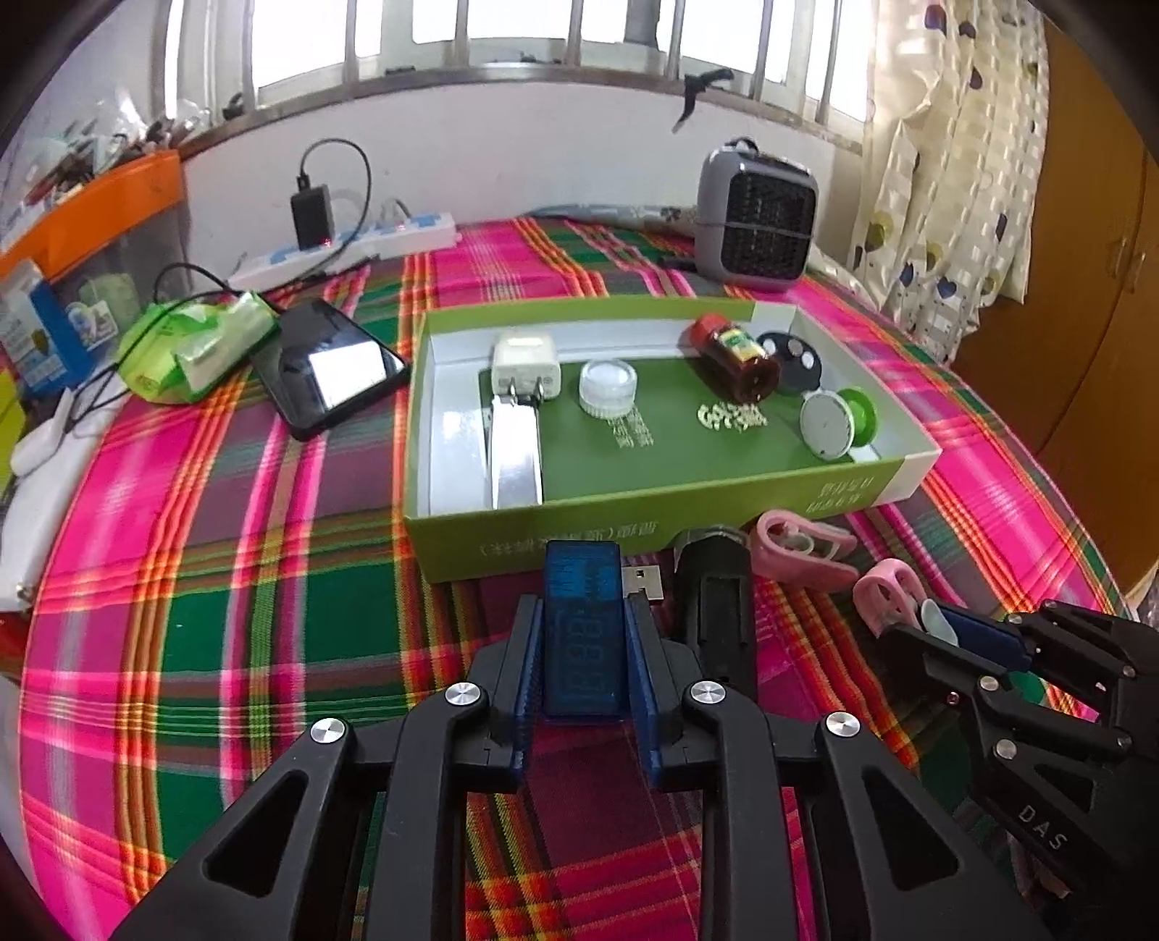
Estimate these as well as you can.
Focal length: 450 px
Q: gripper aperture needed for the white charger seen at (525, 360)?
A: 3.2 centimeters
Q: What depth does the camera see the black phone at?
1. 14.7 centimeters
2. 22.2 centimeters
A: 2
